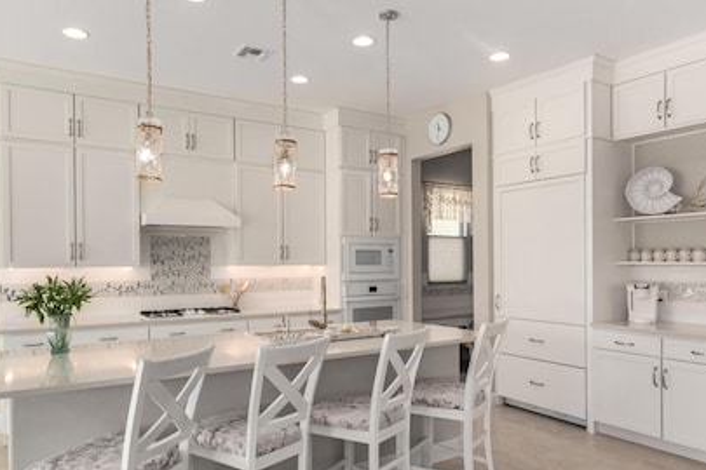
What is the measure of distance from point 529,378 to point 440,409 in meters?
1.96

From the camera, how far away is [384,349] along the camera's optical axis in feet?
8.54

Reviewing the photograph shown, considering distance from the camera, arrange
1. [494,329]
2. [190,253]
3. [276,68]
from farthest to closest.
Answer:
1. [190,253]
2. [276,68]
3. [494,329]

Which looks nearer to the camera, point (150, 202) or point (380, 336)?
point (380, 336)

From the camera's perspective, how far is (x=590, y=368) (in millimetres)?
4233

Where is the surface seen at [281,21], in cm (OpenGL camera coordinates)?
(-45, 132, -353)

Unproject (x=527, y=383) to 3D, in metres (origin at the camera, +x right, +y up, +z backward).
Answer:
(1.44, -1.24, -4.70)

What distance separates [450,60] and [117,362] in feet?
10.2

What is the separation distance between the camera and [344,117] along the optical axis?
5.65 metres

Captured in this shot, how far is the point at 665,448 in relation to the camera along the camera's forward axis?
3.82m

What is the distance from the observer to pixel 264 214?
5.39 metres

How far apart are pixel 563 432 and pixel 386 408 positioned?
7.22ft

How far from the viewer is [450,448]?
12.0ft

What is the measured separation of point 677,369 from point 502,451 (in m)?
1.25

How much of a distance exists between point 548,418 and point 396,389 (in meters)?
2.34

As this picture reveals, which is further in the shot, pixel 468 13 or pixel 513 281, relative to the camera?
pixel 513 281

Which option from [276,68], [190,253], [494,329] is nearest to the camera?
[494,329]

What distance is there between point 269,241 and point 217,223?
65 cm

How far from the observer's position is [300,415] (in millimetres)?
2463

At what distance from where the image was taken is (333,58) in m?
4.18

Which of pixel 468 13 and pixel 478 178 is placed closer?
pixel 468 13

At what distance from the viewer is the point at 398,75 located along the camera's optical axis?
15.1 ft

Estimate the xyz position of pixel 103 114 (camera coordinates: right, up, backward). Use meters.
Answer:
(-2.03, 0.98, -4.58)
